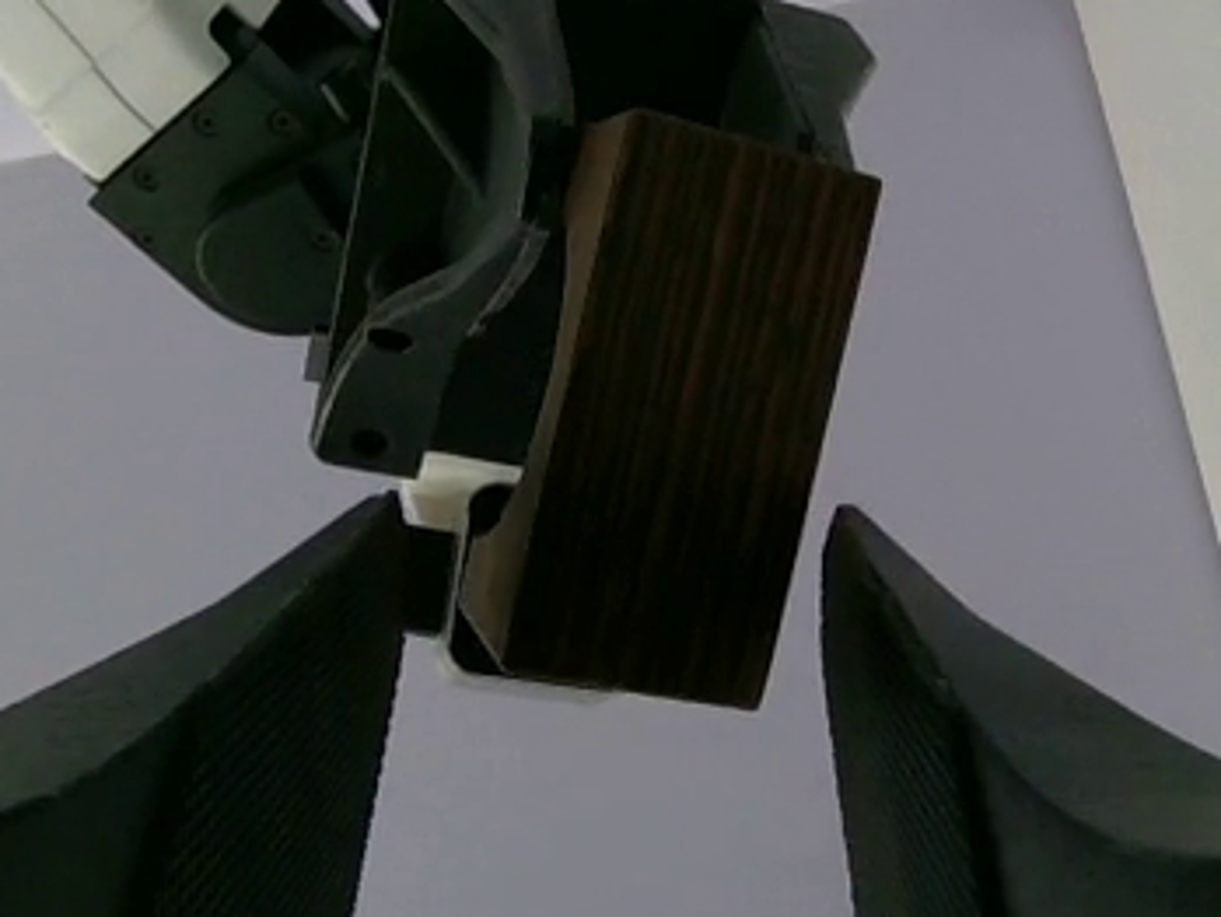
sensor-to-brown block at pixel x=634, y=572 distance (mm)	143
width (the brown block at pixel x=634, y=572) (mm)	29
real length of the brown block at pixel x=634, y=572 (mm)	58
